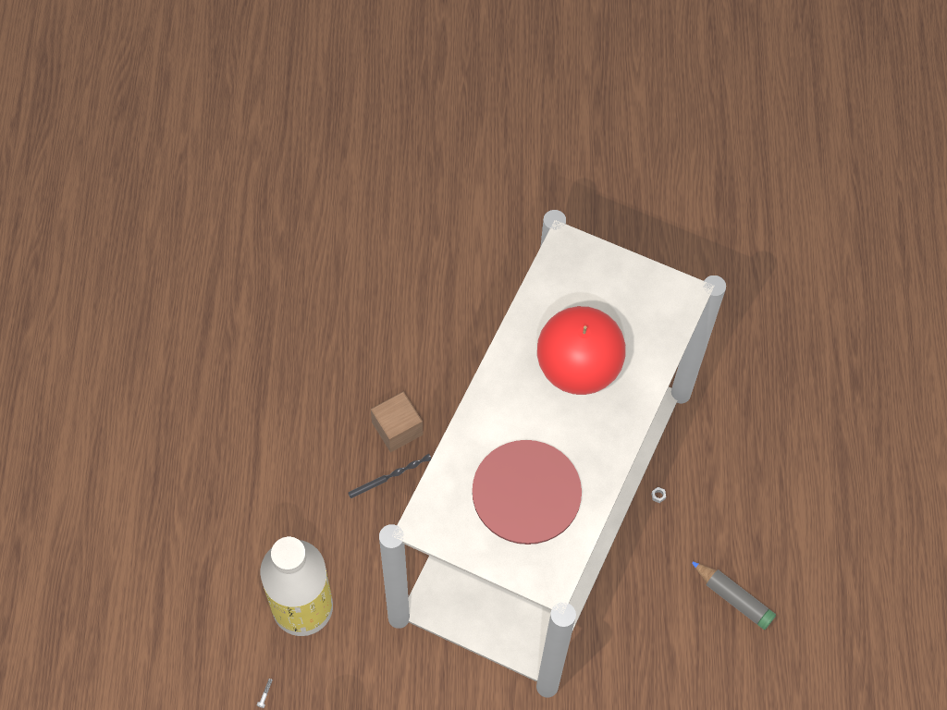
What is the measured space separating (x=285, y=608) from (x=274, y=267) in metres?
0.41

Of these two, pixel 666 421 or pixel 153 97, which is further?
pixel 153 97

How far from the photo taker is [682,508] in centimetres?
166.6

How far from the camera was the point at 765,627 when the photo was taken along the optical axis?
5.256ft

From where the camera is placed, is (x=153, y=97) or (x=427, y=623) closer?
(x=427, y=623)

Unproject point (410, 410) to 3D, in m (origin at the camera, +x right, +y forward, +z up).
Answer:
(-0.063, 1.665, -0.055)

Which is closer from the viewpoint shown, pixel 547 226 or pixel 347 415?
pixel 547 226

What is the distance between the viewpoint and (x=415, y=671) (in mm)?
1593

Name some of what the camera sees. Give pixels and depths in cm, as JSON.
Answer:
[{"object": "marker", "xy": [736, 595], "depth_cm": 161.0}, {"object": "coaster", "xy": [526, 492], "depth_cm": 141.0}]

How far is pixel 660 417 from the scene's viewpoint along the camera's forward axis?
5.583 ft

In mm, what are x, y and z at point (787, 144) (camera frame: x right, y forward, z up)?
(345, 1847, 231)

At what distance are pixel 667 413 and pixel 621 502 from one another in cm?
10.8

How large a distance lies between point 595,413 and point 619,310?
0.10 m

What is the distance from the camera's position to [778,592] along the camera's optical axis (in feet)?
5.35

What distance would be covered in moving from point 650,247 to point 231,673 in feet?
2.04

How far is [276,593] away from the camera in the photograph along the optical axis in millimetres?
1502

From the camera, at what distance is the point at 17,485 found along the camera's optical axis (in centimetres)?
166.6

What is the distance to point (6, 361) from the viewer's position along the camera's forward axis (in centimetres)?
172.3
